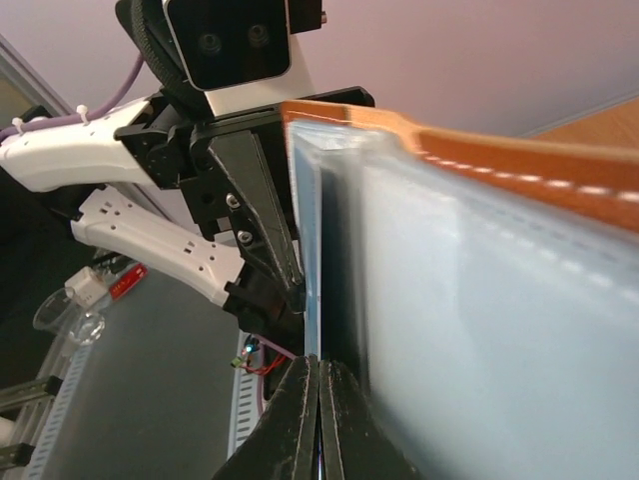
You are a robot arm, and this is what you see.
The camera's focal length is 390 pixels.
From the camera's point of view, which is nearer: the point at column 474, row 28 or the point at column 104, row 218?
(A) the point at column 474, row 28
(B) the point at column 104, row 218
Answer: (B) the point at column 104, row 218
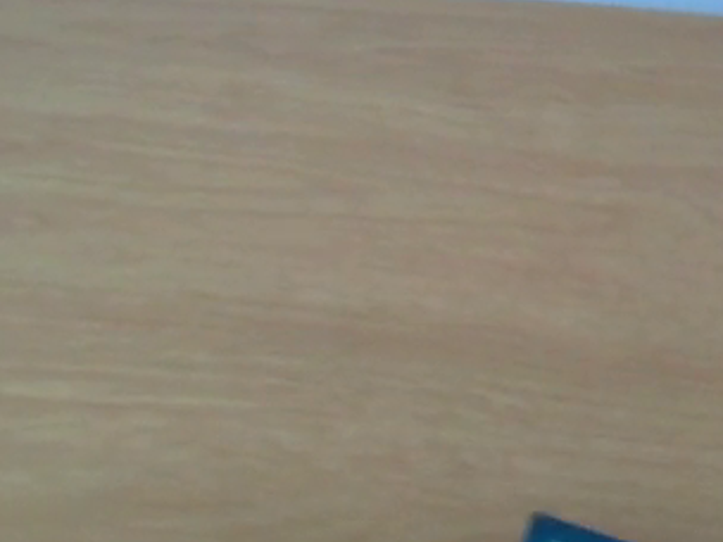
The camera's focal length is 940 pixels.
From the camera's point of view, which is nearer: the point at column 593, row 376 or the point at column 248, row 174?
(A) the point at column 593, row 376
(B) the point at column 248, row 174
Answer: (A) the point at column 593, row 376
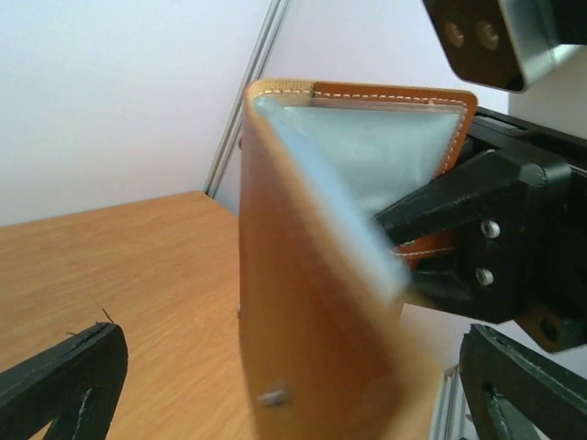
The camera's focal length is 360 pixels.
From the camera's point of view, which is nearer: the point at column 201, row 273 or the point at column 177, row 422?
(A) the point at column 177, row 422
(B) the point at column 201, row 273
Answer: (A) the point at column 177, row 422
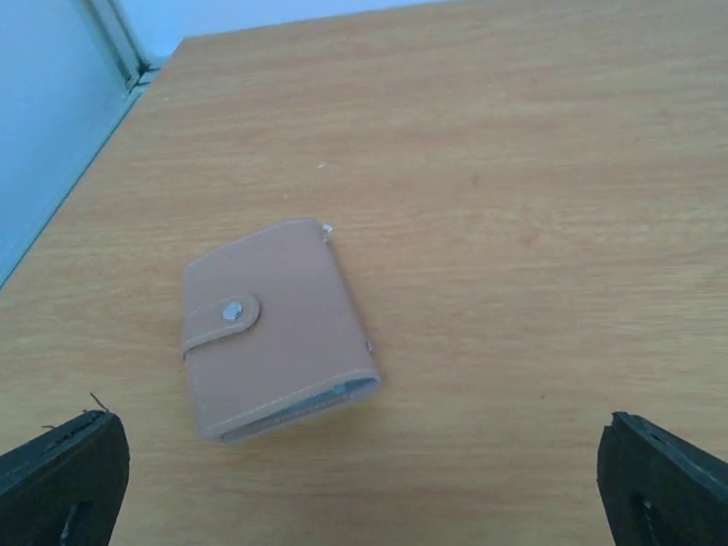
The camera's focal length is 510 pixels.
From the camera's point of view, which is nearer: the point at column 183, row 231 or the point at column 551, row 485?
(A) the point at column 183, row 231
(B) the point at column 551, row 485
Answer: (B) the point at column 551, row 485
